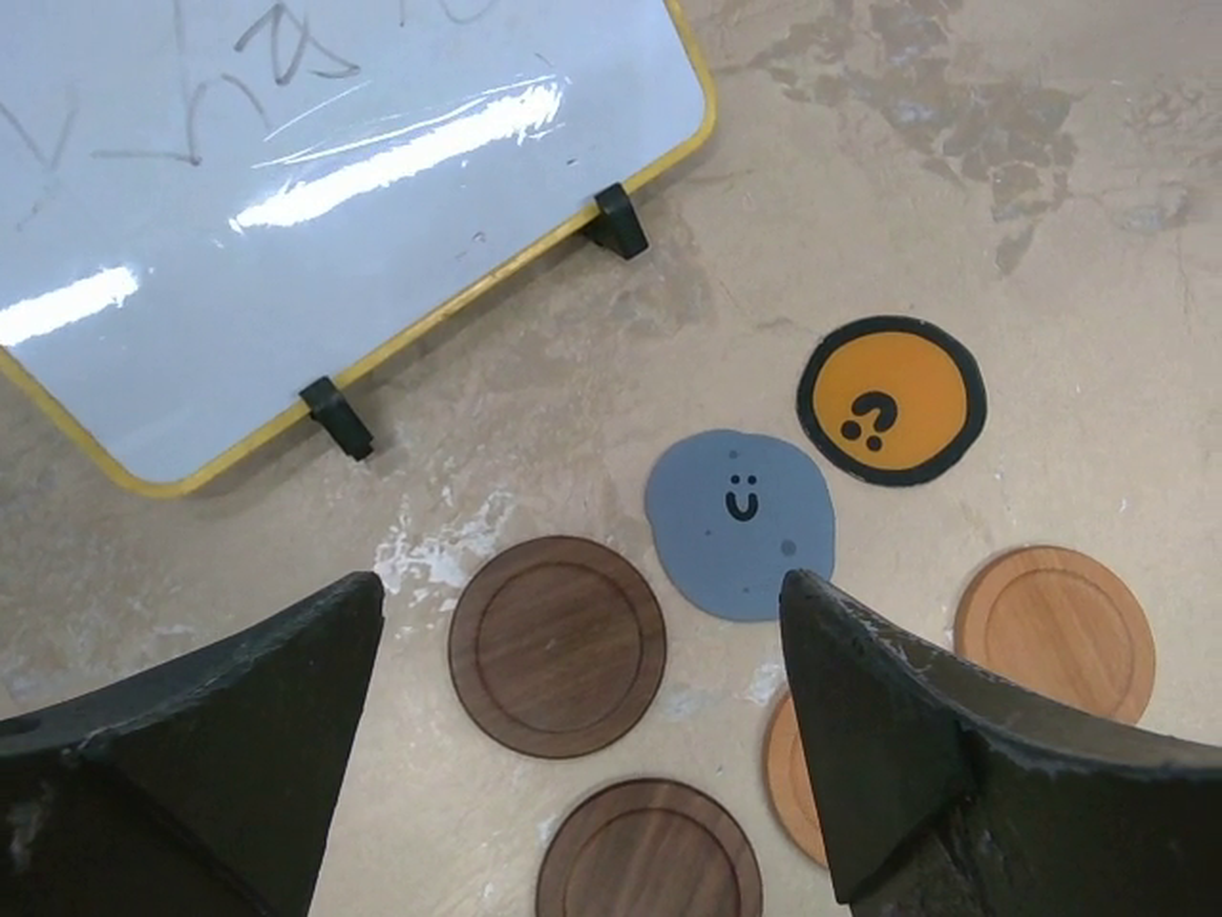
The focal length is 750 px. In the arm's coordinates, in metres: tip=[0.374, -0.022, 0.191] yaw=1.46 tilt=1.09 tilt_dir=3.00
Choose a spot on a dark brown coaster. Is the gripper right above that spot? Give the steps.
Dark brown coaster: at (558, 631)
Where the gripper would land: (575, 627)
Gap right in the image: about -0.007 m
Gap up in the image: about -0.002 m
Image right, in the arm's axes = (cos(yaw), sin(yaw)) = (cos(1.46), sin(1.46)) = (0.111, 0.994)
Image up, in the arm's axes = (-sin(yaw), cos(yaw)) = (-0.994, 0.111)
Move = gap right * image right + gap up * image up = -0.007 * (0.111, 0.994) + (-0.002) * (-0.994, 0.111) = (0.001, -0.007) m
New position = tip + move = (0.374, -0.022) + (0.001, -0.007) = (0.375, -0.029) m
Distance to move = sqrt(0.001^2 + (-0.007)^2) = 0.007 m
Lined up (within 0.02 m)? 0.007 < 0.02, so yes
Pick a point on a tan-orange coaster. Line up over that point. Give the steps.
Tan-orange coaster: at (1051, 619)
Where the gripper would land: (575, 627)
Gap right in the image: about 0.211 m
Gap up in the image: about 0.002 m
Image right, in the arm's axes = (cos(yaw), sin(yaw)) = (cos(1.46), sin(1.46)) = (0.111, 0.994)
Image up, in the arm's axes = (-sin(yaw), cos(yaw)) = (-0.994, 0.111)
Move = gap right * image right + gap up * image up = 0.211 * (0.111, 0.994) + 0.002 * (-0.994, 0.111) = (0.021, 0.210) m
New position = tip + move = (0.374, -0.022) + (0.021, 0.210) = (0.395, 0.188) m
Distance to move = sqrt(0.021^2 + 0.210^2) = 0.211 m
Lined up before moving (within 0.02 m)? 0.211 >= 0.02, so no
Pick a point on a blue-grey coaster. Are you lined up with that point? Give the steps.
Blue-grey coaster: at (739, 514)
Where the gripper would land: (575, 627)
Gap right in the image: about 0.073 m
Gap up in the image: about 0.048 m
Image right, in the arm's axes = (cos(yaw), sin(yaw)) = (cos(1.46), sin(1.46)) = (0.111, 0.994)
Image up, in the arm's axes = (-sin(yaw), cos(yaw)) = (-0.994, 0.111)
Move = gap right * image right + gap up * image up = 0.073 * (0.111, 0.994) + 0.048 * (-0.994, 0.111) = (-0.040, 0.078) m
New position = tip + move = (0.374, -0.022) + (-0.040, 0.078) = (0.334, 0.056) m
Distance to move = sqrt((-0.040)^2 + 0.078^2) = 0.088 m
Lined up (within 0.02 m)? 0.088 >= 0.02, so no
